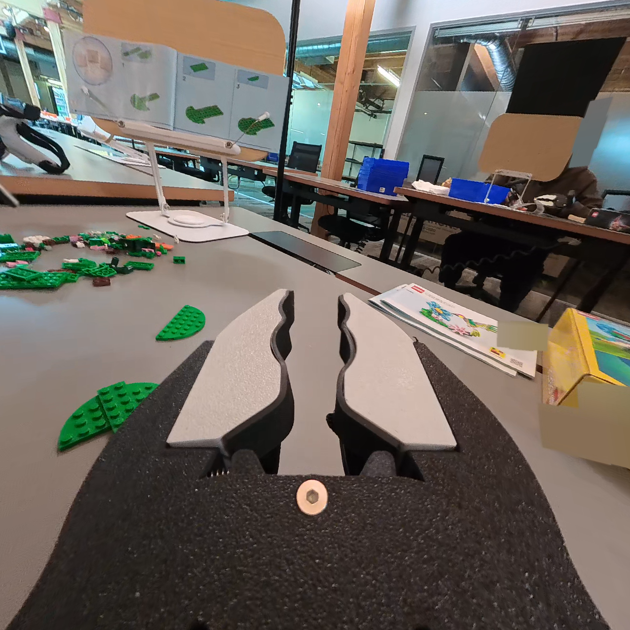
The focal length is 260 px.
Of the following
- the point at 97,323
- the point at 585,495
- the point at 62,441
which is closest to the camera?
the point at 62,441

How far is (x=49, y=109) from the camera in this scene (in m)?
4.78

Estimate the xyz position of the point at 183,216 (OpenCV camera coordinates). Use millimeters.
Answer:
(-293, -220, 590)

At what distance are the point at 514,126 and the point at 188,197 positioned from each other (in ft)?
4.62

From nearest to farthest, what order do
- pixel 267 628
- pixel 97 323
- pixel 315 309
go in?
pixel 267 628, pixel 97 323, pixel 315 309

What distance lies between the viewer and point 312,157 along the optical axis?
3.20 m

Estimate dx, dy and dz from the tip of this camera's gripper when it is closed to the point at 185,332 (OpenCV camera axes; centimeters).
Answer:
(-12.6, 2.7, 11.2)

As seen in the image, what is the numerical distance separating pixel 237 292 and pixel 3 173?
551mm

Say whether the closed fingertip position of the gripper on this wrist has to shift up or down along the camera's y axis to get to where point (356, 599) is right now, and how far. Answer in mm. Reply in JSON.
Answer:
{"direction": "down", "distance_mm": 51}

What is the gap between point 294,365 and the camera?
24.7 cm

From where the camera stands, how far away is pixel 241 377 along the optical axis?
7.9 cm

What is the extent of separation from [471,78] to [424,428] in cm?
429.5

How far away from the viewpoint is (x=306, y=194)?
6.861 feet

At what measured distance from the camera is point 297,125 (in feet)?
14.63

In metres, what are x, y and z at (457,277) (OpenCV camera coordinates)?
(1.092, -0.286, 2.028)

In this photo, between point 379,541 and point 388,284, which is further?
point 388,284

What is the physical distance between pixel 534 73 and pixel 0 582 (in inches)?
67.78

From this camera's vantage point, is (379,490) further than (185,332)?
No

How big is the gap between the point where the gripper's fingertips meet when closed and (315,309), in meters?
0.21

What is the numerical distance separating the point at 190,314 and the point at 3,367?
0.446 ft

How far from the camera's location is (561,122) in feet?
3.54

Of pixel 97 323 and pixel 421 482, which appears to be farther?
pixel 97 323

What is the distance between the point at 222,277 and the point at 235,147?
0.27m

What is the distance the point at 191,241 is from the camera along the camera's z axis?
487mm

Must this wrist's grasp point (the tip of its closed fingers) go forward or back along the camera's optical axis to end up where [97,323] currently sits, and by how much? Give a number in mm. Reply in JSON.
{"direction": "forward", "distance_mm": 108}

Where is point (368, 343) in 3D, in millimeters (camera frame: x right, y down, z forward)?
(19, 10, 92)

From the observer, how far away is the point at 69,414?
0.560 ft
